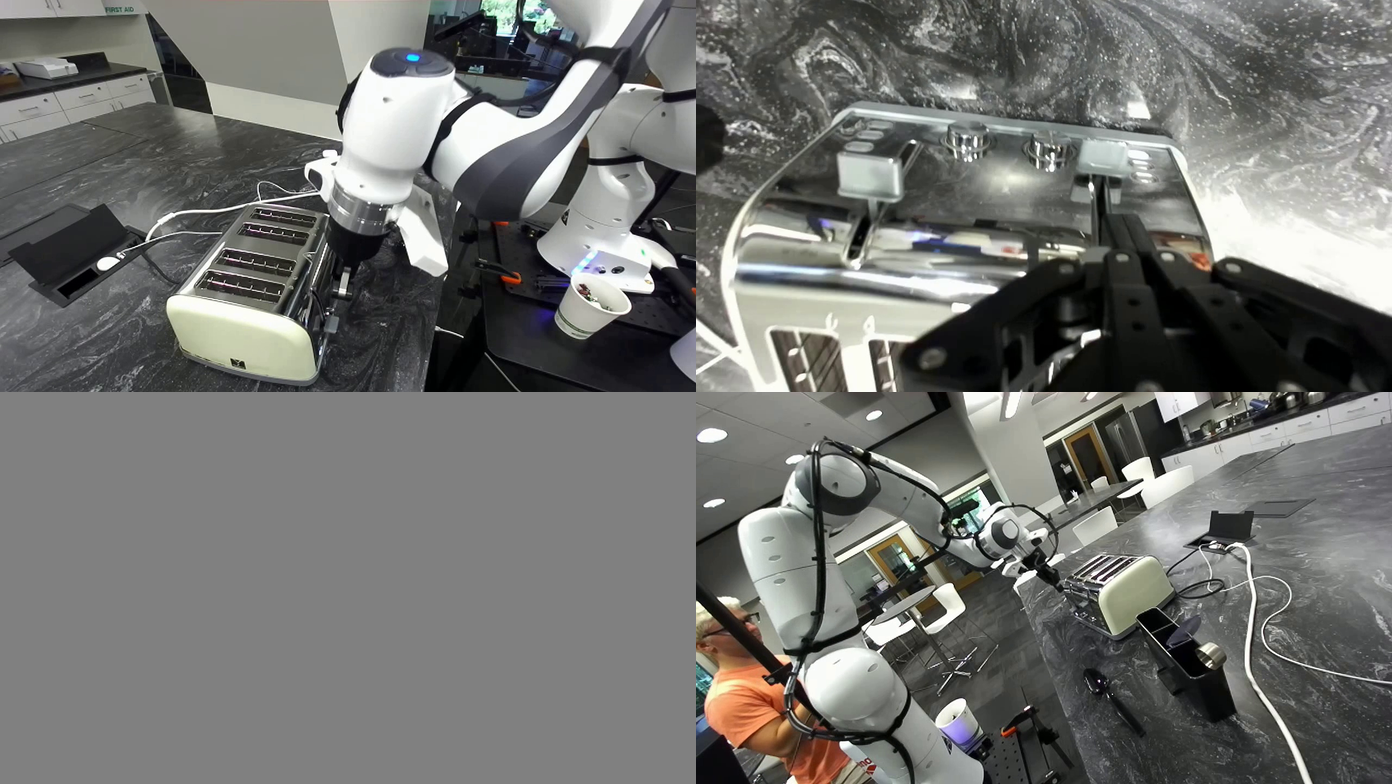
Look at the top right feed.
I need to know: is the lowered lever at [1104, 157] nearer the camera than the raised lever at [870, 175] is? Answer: no
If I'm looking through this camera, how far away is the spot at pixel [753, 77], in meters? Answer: 0.31 meters
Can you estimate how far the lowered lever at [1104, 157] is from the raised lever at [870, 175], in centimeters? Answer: 15 centimeters
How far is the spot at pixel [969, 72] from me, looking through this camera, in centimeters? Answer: 30 centimeters
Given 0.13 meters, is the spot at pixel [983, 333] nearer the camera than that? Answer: yes
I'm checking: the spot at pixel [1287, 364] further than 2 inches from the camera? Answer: yes
